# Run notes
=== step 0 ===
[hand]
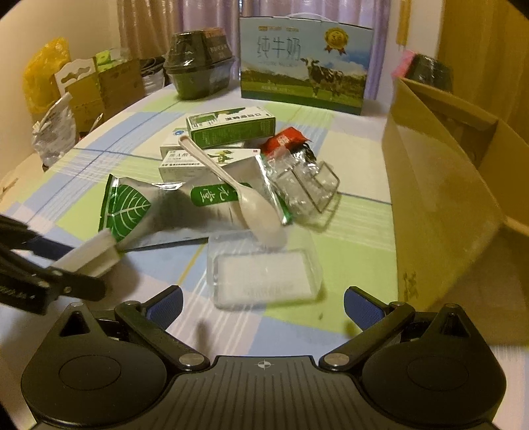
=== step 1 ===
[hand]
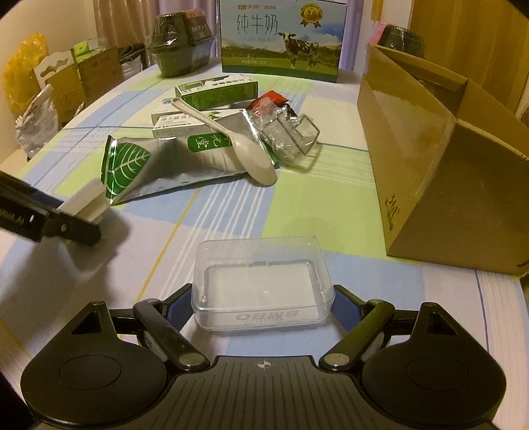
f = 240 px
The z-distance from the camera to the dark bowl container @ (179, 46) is 0.43 meters.
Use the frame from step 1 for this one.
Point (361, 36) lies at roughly 0.94 meters from the camera.
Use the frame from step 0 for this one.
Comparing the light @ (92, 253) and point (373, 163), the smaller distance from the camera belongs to the light @ (92, 253).
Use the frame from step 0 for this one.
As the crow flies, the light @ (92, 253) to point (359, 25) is 0.54 meters.
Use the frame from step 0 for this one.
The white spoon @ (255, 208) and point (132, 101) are 1.34 meters apart.
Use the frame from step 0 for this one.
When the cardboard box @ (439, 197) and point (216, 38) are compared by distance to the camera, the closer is the cardboard box @ (439, 197).
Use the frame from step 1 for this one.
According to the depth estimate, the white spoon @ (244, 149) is 0.24 meters from the camera.
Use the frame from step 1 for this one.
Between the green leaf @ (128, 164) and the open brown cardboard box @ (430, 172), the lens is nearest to the open brown cardboard box.
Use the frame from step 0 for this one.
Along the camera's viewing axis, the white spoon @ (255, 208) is 0.22 meters out.
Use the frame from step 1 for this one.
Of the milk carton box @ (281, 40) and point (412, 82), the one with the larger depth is the milk carton box @ (281, 40).
